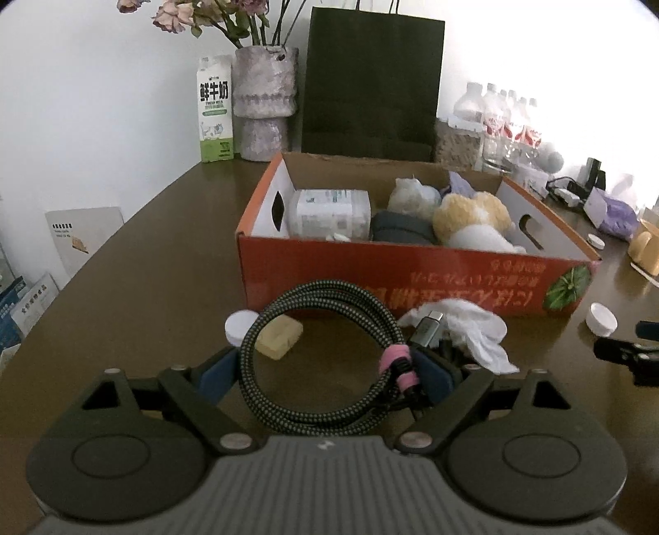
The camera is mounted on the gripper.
- At which pixel can you see the table, and how far away, in meters? (Use 'missing' if it's out of view.)
- [136, 296], 0.25 metres
- distance from camera to the yellowish block? In meters, please. No need to be exact. (Use 'missing' if it's out of view.)
- Approx. 0.21 metres.
- Please report the distance between the lens and the surface at [469, 403]. In meters, please. No need to be exact.
- Approx. 0.07 metres.
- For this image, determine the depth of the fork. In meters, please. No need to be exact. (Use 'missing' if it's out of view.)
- missing
